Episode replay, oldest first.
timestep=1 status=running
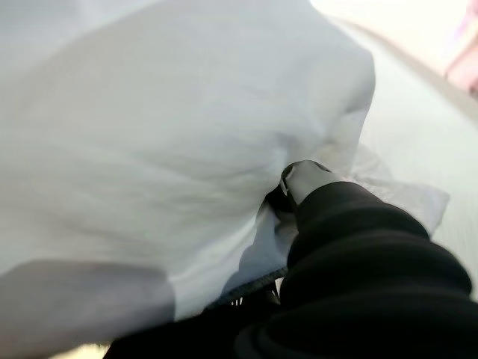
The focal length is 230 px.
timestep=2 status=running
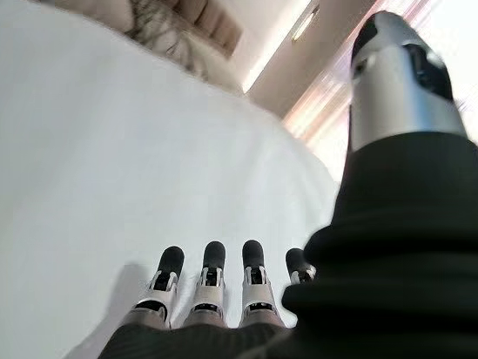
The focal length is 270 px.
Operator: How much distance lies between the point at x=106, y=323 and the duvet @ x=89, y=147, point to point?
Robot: 12.4 cm
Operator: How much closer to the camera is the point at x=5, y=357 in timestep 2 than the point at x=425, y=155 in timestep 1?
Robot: 16.0 cm
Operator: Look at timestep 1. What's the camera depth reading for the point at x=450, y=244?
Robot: 25.7 cm
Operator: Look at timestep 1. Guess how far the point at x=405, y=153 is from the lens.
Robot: 25.9 cm
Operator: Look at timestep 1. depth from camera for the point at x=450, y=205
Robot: 26.1 cm
